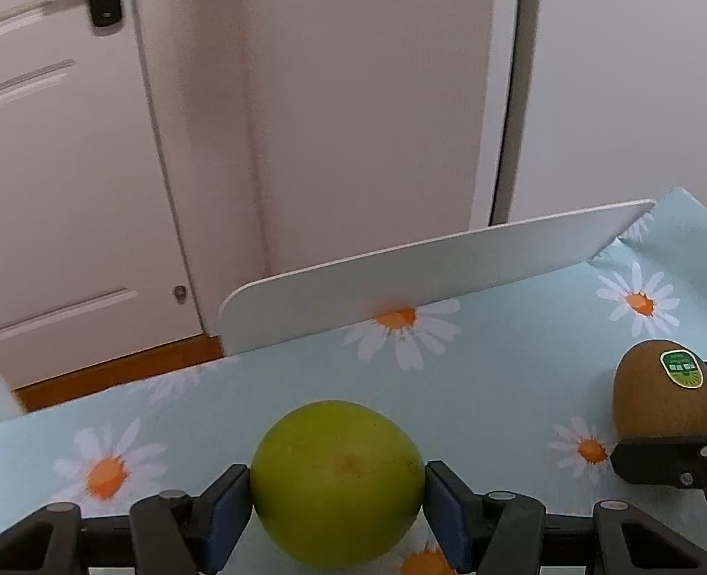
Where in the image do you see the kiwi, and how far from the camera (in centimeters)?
(664,391), 17.4 centimeters

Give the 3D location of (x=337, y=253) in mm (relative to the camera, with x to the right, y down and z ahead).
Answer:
(-21, -46, 686)

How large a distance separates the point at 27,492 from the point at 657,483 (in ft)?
0.83

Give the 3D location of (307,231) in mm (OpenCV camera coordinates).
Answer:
(-74, -91, 823)

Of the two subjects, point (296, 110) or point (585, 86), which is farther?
point (296, 110)

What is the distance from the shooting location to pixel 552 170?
0.35m

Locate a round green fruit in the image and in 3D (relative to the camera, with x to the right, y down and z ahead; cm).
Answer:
[338, 480], at (-0.4, 4.8, 12.1)

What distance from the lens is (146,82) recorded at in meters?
0.91

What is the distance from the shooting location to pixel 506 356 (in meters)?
0.23

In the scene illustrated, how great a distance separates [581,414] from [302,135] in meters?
0.59

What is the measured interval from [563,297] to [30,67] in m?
0.99

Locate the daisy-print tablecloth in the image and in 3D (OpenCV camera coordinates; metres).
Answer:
[482,363], at (0.060, 0.034, 0.231)

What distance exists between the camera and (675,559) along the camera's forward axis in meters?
0.07

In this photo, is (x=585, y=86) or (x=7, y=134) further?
(x=7, y=134)

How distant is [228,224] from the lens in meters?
1.18

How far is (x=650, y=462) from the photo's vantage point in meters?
0.16

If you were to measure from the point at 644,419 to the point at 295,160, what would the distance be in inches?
26.75

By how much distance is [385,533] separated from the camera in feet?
0.41

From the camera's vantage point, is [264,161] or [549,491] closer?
[549,491]

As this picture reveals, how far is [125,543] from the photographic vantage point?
0.278ft
